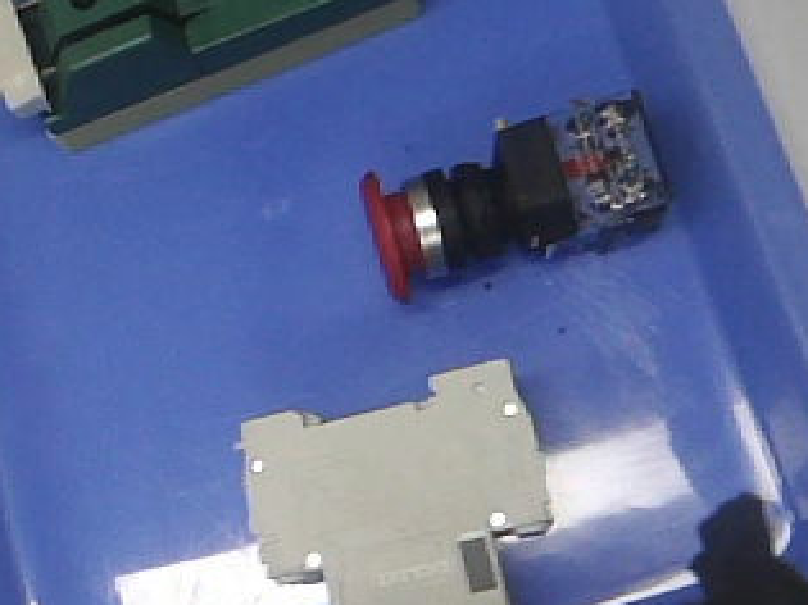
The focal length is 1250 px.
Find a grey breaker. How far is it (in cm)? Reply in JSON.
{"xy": [401, 508], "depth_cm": 32.0}
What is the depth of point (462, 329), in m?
0.361
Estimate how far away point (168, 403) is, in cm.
37.9
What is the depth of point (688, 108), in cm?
33.7
